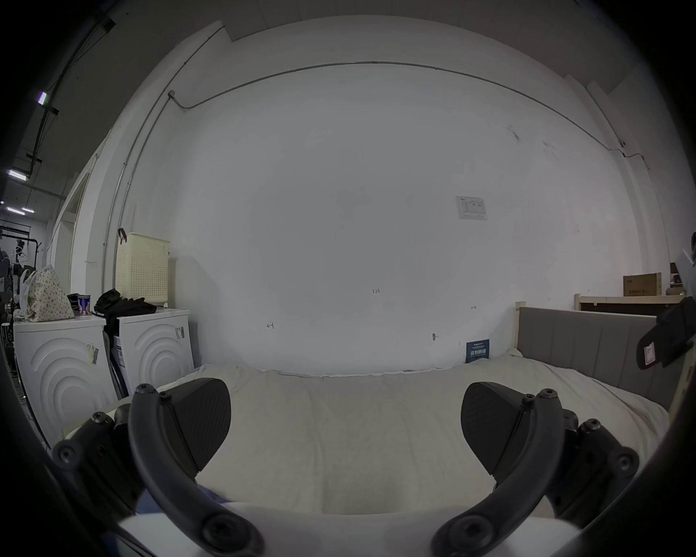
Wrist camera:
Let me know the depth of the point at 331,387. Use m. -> About 0.900 m
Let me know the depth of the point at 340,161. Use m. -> About 1.209 m
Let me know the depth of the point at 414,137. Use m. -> About 1.192 m
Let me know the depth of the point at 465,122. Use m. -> About 1.180 m
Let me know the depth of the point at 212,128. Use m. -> About 1.305 m
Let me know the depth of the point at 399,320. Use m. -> About 1.141 m
